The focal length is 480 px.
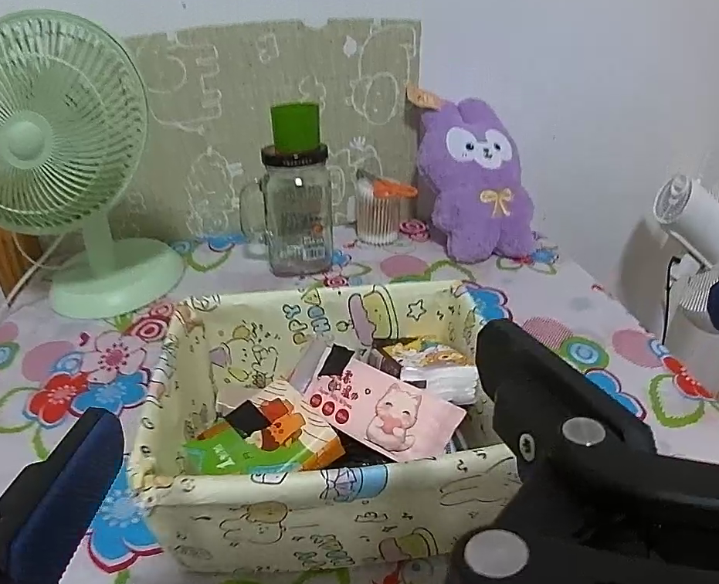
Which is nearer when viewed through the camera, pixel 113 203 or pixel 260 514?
pixel 260 514

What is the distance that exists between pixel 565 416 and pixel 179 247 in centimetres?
59.0

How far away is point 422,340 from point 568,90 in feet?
1.787

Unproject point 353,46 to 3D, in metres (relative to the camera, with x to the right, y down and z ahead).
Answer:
(-0.003, -0.312, 0.550)

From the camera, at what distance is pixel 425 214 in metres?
0.662

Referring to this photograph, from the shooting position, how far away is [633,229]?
2.612 feet

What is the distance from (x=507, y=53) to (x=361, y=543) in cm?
63.0

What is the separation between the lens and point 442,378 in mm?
264

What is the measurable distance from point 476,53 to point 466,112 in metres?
0.093

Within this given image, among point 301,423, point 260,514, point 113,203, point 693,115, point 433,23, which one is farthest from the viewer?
point 693,115

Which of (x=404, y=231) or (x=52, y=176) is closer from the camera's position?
(x=52, y=176)

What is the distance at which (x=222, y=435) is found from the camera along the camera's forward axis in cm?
23.9

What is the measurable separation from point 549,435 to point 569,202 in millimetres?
752

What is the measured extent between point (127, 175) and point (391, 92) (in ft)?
1.188

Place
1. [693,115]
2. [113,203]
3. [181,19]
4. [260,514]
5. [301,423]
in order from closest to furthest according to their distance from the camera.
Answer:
[260,514]
[301,423]
[113,203]
[181,19]
[693,115]

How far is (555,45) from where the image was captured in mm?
596

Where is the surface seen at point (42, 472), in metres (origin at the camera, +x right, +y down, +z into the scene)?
(-0.066, 0.039, 0.079)

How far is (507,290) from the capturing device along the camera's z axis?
504mm

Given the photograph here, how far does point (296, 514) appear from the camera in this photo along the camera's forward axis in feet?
0.642

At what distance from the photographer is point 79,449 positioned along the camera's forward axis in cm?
8.9

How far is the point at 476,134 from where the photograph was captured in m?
0.564

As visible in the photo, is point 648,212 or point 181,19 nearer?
point 181,19

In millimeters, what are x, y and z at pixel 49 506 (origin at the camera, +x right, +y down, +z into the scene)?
(-59, 43, 72)
